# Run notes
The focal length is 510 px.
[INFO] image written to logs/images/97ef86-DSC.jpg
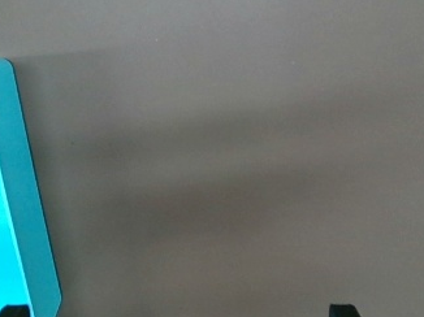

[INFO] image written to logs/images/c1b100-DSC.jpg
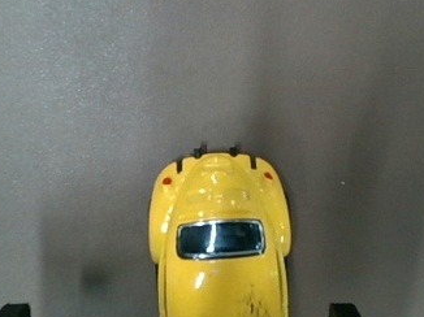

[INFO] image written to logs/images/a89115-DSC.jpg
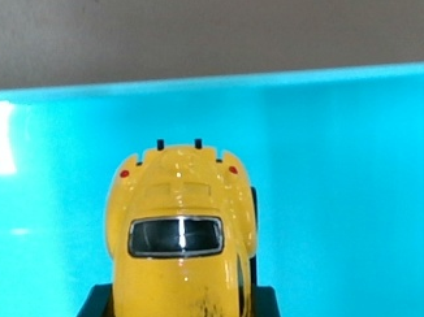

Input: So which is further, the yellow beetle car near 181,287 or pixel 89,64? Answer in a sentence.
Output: Seen from the camera, of the yellow beetle car near 181,287 and pixel 89,64 the further one is pixel 89,64.
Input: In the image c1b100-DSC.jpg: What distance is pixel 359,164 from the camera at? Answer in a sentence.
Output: Judging by eye, pixel 359,164 is 17.0 cm from the camera.
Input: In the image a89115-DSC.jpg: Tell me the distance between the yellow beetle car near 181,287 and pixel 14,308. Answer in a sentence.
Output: The vector from the yellow beetle car near 181,287 to pixel 14,308 has a length of 17.6 cm.
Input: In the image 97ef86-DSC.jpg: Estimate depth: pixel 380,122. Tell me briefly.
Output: The depth of pixel 380,122 is 55.9 cm.
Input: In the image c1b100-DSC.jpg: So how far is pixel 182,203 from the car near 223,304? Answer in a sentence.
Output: The distance separating pixel 182,203 and the car near 223,304 is roughly 3.1 cm.
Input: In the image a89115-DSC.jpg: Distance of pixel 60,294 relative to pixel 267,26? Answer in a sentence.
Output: Taking depth into account, pixel 267,26 and pixel 60,294 are 18.5 cm apart.
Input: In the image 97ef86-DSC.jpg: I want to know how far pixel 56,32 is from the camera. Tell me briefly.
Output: Pixel 56,32 sits 53.3 cm from the camera.
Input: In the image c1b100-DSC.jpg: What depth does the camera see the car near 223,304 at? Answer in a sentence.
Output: Relative to the camera, the car near 223,304 sits at a depth of 14.5 cm.
